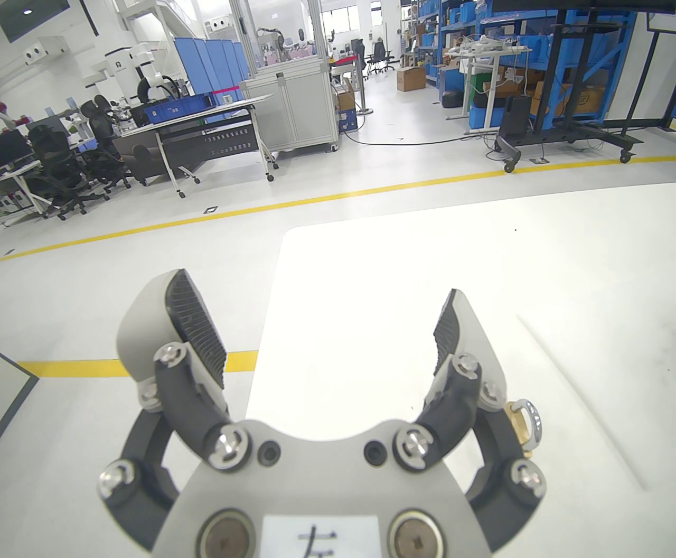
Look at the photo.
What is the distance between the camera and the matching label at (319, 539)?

Approx. 0.04 m.

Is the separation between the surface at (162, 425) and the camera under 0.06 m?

Nope.

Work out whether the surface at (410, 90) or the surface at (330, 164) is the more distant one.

The surface at (410, 90).

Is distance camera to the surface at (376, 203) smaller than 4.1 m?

Yep.

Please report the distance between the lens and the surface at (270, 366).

Approx. 0.32 m.

